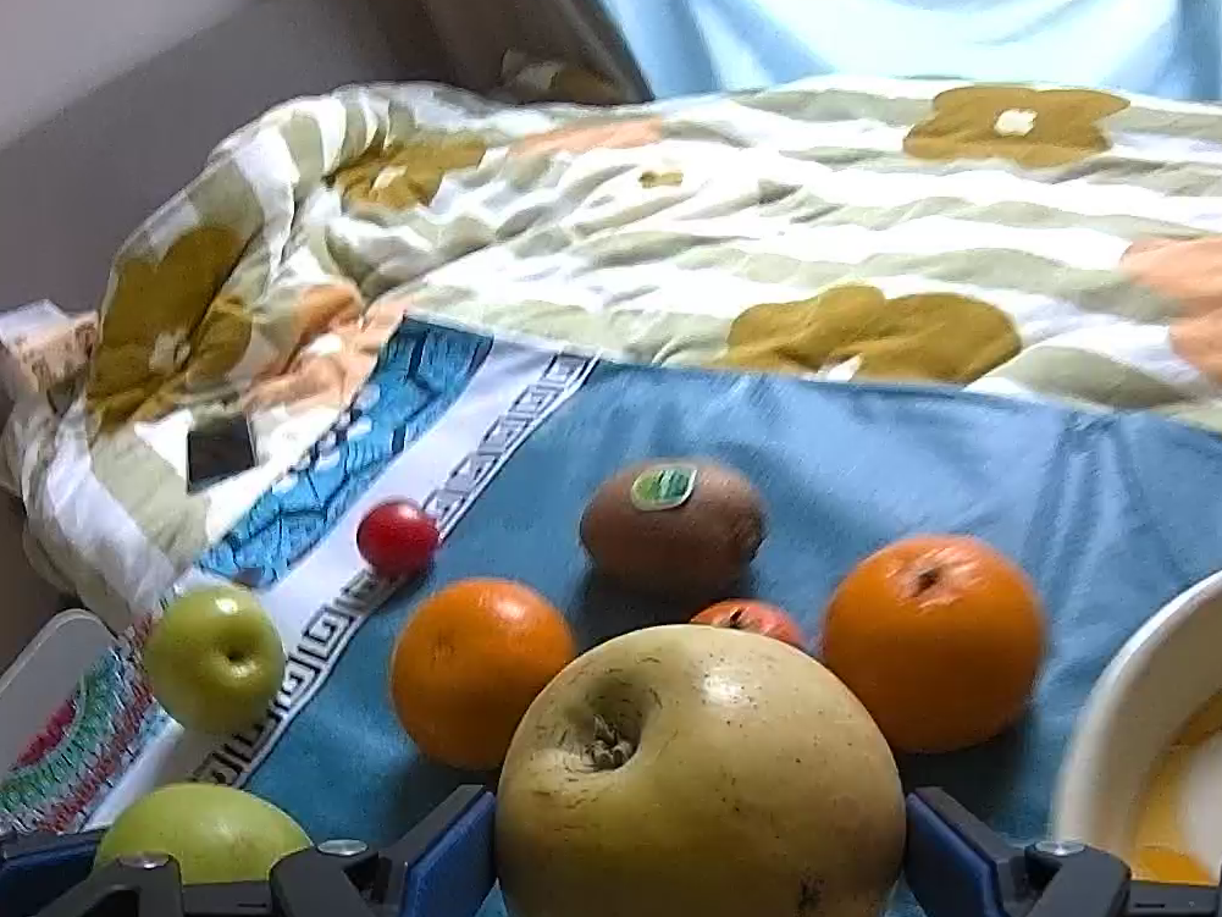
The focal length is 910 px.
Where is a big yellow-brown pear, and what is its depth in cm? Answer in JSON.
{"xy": [701, 832], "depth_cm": 11.0}
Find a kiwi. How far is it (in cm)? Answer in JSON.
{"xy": [670, 526], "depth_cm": 29.5}
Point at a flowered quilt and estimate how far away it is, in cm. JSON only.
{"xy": [927, 227], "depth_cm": 85.3}
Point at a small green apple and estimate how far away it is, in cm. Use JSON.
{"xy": [213, 657], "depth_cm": 29.1}
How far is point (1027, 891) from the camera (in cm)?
9.5
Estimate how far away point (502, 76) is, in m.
1.64
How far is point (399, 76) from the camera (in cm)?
157.3
